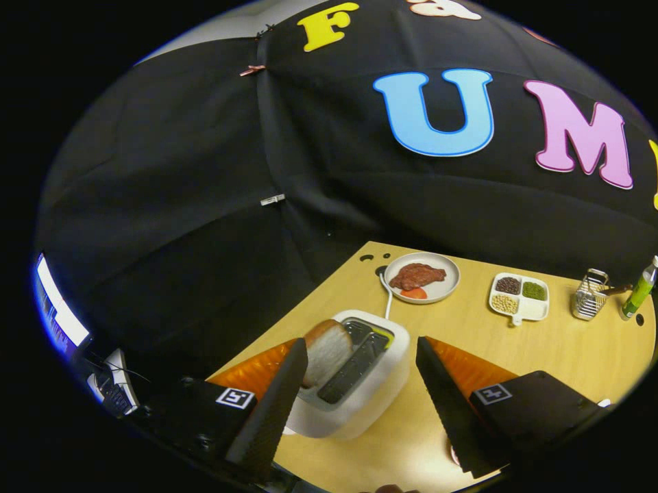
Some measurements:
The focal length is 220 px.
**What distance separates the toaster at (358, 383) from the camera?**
19.6 cm.

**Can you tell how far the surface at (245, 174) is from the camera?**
I'd say 73.3 cm.

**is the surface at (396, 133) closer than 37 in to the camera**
Yes.

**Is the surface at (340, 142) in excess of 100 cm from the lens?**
No.

